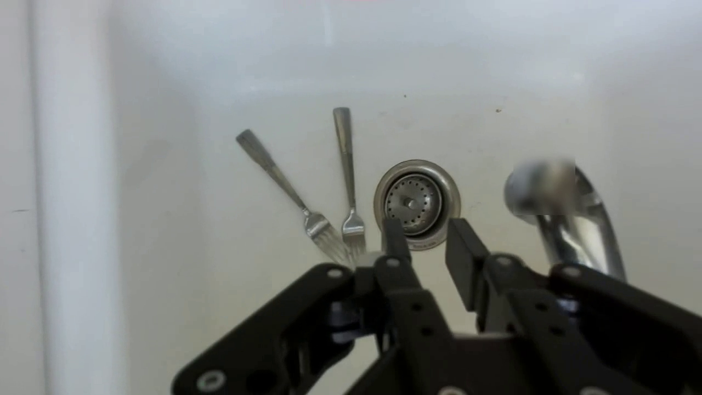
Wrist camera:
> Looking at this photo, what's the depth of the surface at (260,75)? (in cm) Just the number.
46.2
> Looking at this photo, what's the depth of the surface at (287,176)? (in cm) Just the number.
46.9
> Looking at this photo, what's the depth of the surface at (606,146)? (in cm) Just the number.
52.2
